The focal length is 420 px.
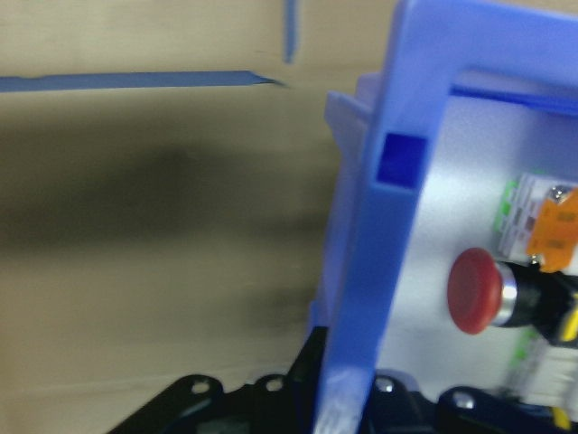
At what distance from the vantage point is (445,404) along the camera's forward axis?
4.03 inches

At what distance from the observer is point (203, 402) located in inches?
4.11

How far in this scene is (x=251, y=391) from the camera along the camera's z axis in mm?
110

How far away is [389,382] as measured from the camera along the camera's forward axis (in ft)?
0.37

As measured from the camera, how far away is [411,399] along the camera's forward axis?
10.8 centimetres

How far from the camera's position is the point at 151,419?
99 millimetres

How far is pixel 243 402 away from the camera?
0.345 ft
